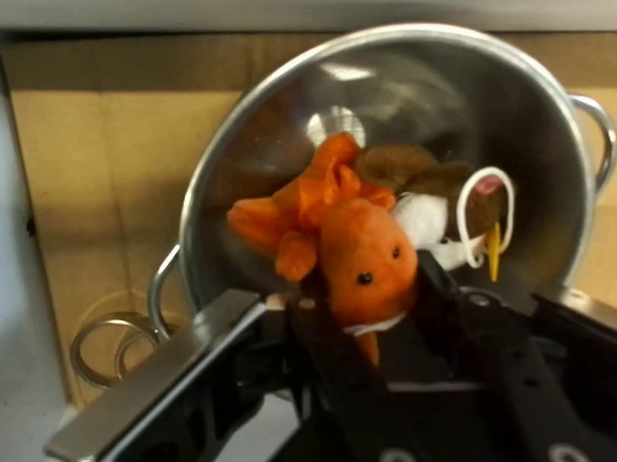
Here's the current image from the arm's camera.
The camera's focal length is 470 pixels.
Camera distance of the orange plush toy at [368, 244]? About 138 mm
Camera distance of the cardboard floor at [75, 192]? About 169 mm
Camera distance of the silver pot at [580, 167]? About 159 mm
